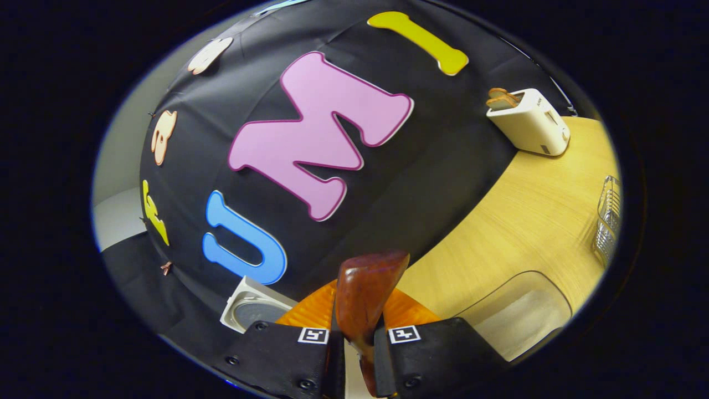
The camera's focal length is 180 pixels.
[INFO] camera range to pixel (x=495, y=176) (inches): 17
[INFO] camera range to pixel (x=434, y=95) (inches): 12
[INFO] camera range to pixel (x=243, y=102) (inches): 11
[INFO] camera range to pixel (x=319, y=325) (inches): 3
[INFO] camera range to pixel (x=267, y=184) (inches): 14
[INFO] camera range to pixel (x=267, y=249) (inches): 17
